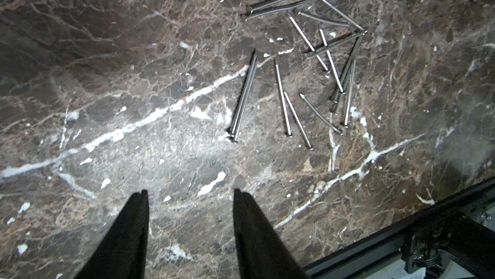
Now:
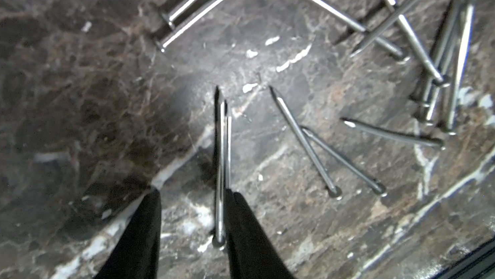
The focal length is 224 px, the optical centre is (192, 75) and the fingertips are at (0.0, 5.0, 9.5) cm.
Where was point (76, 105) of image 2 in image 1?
[204, 28]
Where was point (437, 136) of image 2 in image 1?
[340, 128]
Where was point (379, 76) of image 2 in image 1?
[317, 78]
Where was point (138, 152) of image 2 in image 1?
[216, 63]
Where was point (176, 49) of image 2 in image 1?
[246, 24]
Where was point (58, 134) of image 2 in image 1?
[193, 37]
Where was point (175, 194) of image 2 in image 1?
[221, 94]
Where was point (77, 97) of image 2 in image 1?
[206, 25]
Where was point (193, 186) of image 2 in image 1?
[229, 94]
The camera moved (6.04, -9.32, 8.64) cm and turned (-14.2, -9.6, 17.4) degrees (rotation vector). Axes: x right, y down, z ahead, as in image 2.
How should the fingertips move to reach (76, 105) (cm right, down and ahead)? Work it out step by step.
Match in image 1: (204, 28)
Lens distortion: small
Corrected for the turn = (204, 28) rotated by (14.2, 9.6, -17.4) degrees = (219, -43)
Parallax in y = -43 - 105 = -148 px
Pixels from centre = -43 - 75 = -118 px
Depth = (focal length × move down - pixels from centre × move ahead) / parallax = (224 × (-9.32) - (-118) × 8.64) / (-148) = (-2087.68 - (-1019.52)) / (-148) = -1068.16 / (-148) = 7.2 cm
Right of the camera = (x - centre x) × depth / focal length = (76 - 192) × 7.2 / 224 = -3.7 cm
Down from the camera = (y - centre y) × depth / focal length = (105 - 75) × 7.2 / 224 = 1.0 cm
From the fingertips = (right, down, depth) - fingertips = (-3.7, 1.0, 7.2) - (0.0, 5.0, 9.5) = (-3.7, -4.0, -2.3) cm
If I closed now, would that point be between the fingertips? no
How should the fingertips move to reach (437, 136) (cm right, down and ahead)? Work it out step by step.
Match in image 1: (340, 128)
Lens distortion: small
Corrected for the turn = (340, 128) rotated by (14.2, 9.6, -17.4) degrees = (402, 17)
Parallax in y = 17 - 136 = -119 px
Pixels from centre = 17 - 75 = -58 px
Depth = (focal length × move down - pixels from centre × move ahead) / parallax = (224 × (-9.32) - (-58) × 8.64) / (-119) = (-2087.68 - (-501.12)) / (-119) = -1586.56 / (-119) = 13.3 cm
Right of the camera ≈ 14.6 cm
Down from the camera ≈ 3.4 cm
From the fingertips = (right, down, depth) - fingertips = (14.6, 3.4, 13.3) - (0.0, 5.0, 9.5) = (14.6, -1.6, 3.8) cm
If I closed now, would that point be between the fingertips? no
